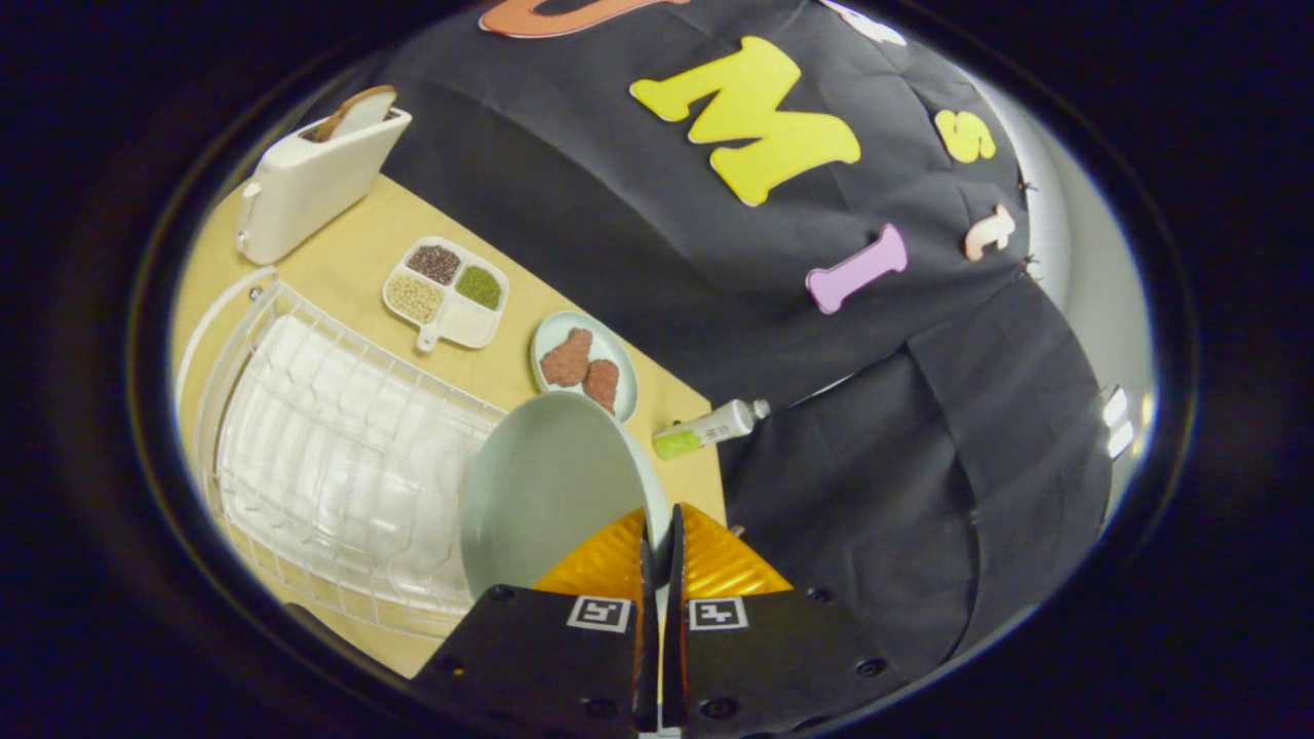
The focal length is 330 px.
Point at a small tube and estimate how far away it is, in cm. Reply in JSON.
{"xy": [709, 430], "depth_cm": 50.1}
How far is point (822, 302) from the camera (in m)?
0.72
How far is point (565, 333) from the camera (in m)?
0.52
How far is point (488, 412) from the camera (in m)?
0.34
